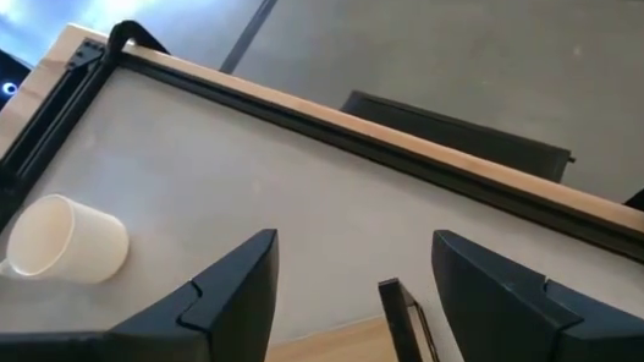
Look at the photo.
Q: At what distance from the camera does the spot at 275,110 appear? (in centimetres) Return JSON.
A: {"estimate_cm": 48.6}
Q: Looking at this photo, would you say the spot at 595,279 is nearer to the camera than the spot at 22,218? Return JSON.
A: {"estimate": true}
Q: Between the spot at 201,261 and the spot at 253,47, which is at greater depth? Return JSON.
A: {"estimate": "spot at 253,47"}
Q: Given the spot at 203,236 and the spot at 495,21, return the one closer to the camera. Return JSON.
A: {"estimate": "spot at 203,236"}
